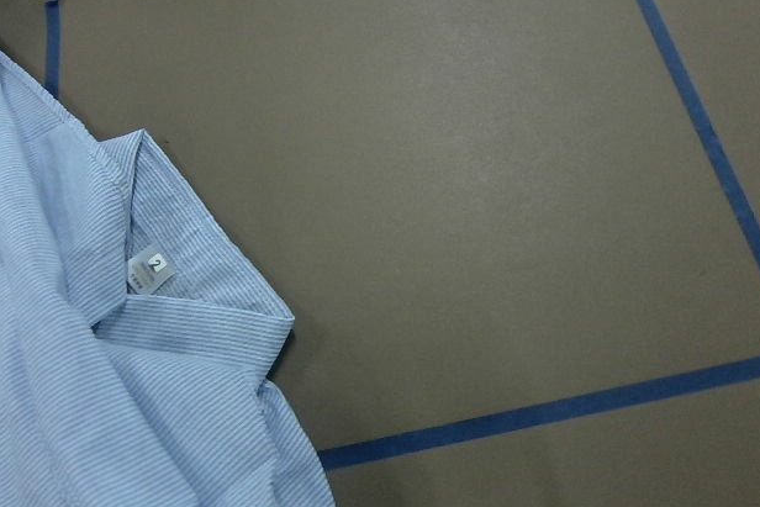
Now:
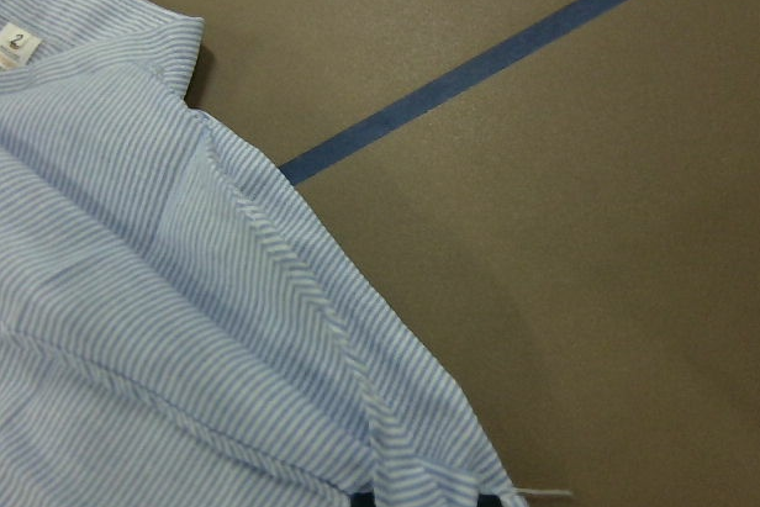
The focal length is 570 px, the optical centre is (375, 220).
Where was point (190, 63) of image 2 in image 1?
[278, 348]
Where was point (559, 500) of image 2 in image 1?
out of view
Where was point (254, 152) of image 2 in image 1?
[305, 441]
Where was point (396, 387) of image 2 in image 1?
out of view
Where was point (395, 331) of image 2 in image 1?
out of view
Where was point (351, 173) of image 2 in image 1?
[366, 479]
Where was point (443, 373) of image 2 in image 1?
out of view
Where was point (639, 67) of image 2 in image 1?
[579, 472]
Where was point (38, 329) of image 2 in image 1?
out of view
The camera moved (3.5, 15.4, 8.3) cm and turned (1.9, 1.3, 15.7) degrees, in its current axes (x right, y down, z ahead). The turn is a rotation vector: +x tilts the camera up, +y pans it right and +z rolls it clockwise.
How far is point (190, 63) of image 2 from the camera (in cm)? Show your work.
Match in image 1: (278, 348)
Lens distortion: small
With the camera's turn undone = (278, 348) rotated by (-1.9, -1.3, -15.7) degrees = (305, 392)
Disparity in y = 392 - 63 = 329 px
Pixels from centre = 392 - 220 = 172 px
Depth = (focal length * move down - pixels from centre * move ahead) / disparity = (570 * 15.4 - 172 * 8.3) / 329 = (8778 - 1427.6) / 329 = 7350.4 / 329 = 22.3 cm
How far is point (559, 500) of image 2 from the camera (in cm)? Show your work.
Match in image 1: out of view, so can't triangulate
Estimated depth: about 15.4 cm
